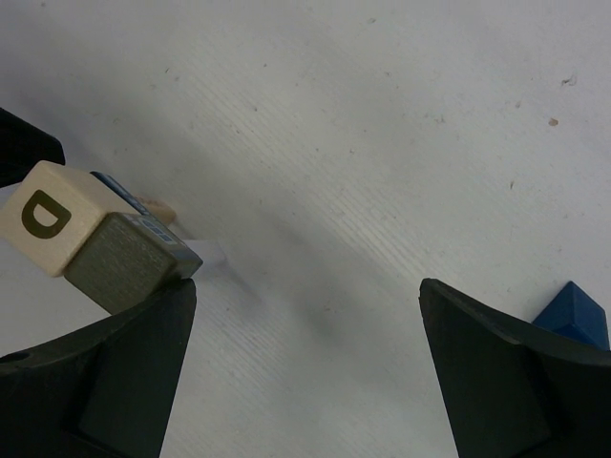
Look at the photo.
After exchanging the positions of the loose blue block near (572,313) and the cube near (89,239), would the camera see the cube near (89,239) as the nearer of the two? no
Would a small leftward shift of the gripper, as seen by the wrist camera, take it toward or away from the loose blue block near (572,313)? away from
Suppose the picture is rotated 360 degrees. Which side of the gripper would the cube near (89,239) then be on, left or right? left
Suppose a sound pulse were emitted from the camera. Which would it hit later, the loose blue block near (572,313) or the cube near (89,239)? the loose blue block
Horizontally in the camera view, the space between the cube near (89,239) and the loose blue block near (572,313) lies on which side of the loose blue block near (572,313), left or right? left
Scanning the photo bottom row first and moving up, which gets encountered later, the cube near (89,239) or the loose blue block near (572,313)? the cube
